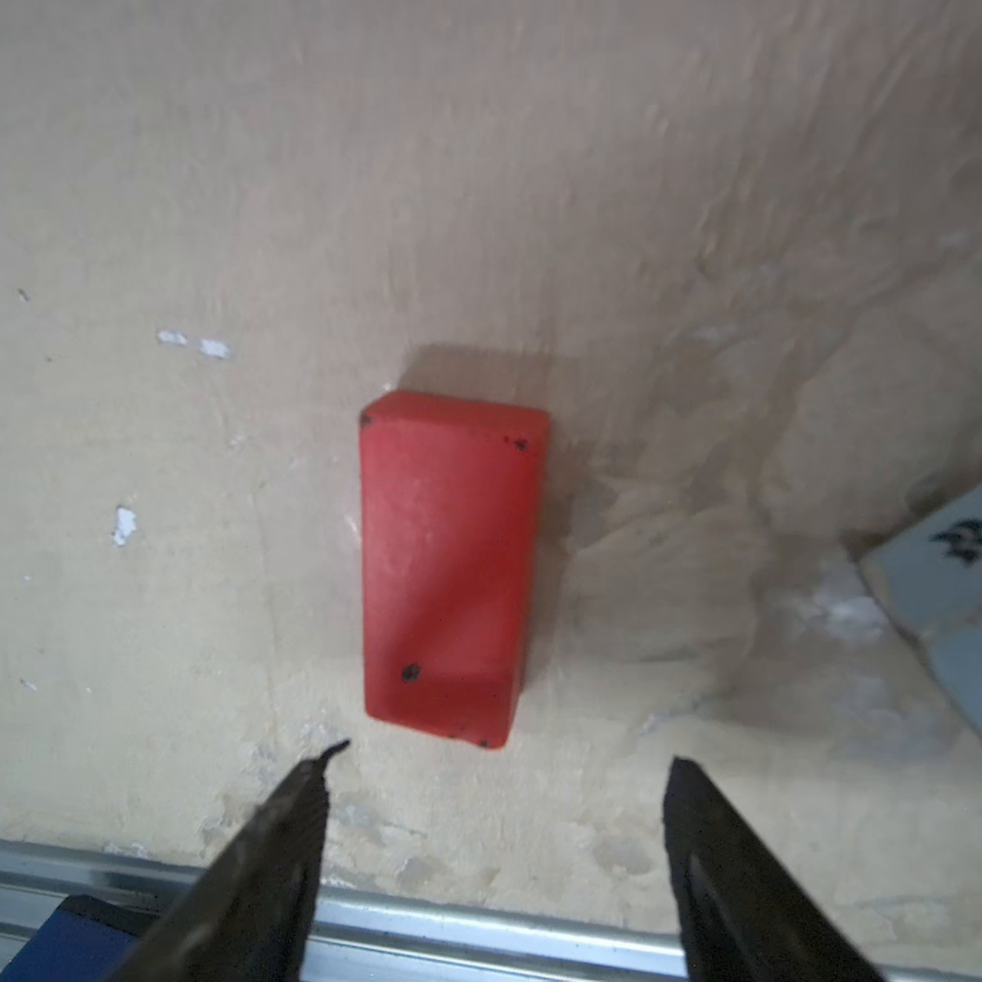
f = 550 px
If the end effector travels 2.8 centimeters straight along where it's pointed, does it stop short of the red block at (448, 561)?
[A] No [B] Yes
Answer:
A
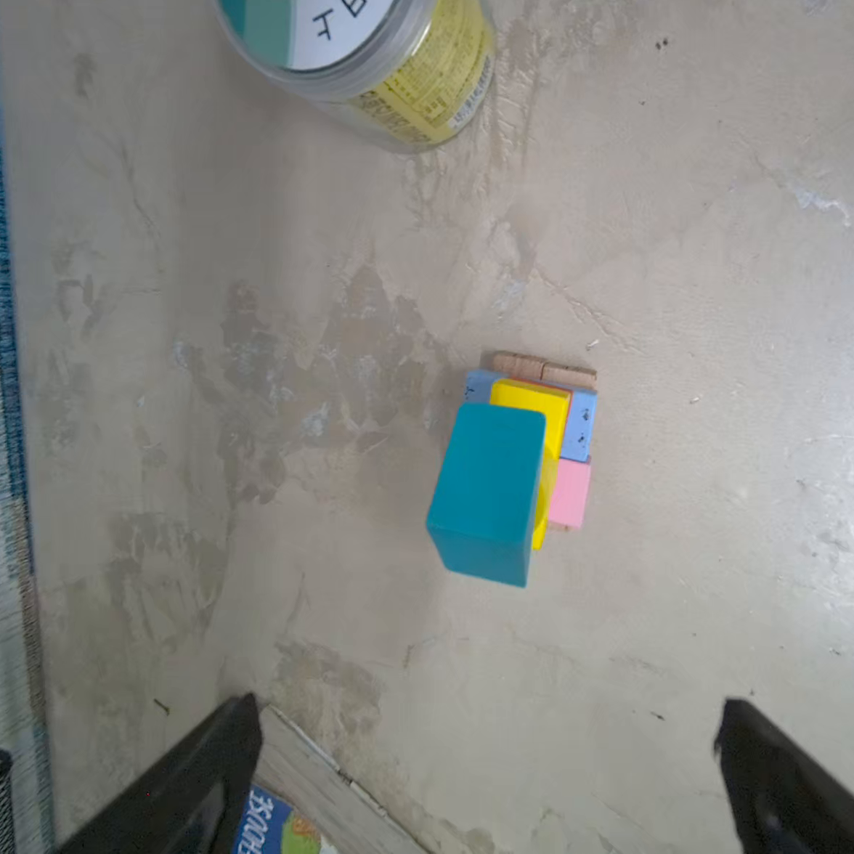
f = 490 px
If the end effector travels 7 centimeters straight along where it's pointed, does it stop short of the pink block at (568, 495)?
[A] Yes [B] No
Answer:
A
